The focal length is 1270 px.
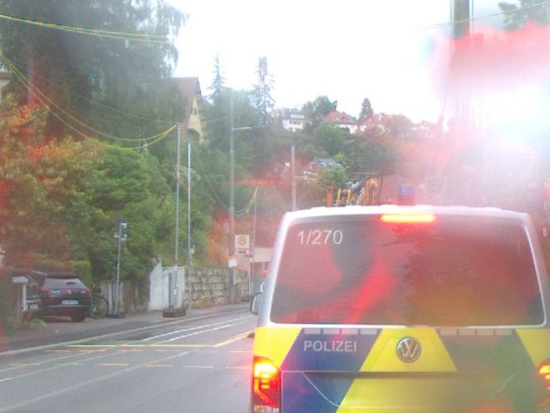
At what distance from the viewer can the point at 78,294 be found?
36933 mm

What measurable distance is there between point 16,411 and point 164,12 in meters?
50.8

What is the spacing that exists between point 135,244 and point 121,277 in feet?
11.4

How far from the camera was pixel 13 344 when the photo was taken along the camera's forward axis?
2675 centimetres

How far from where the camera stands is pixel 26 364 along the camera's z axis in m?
21.5

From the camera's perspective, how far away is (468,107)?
57941 millimetres

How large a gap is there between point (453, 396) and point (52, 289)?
3072 cm

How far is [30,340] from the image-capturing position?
28487 mm

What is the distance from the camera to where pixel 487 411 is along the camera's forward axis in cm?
688

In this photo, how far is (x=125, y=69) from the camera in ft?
168

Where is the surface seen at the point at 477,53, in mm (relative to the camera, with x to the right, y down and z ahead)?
(9286, -6651, 57922)

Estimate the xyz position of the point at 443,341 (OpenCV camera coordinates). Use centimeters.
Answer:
(93, 71, 691)

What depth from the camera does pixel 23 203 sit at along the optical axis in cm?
2891

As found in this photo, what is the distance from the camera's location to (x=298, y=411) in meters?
6.99

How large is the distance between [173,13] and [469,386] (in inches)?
2351

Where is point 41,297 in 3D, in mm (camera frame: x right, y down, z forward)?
(-6424, 2405, 35654)
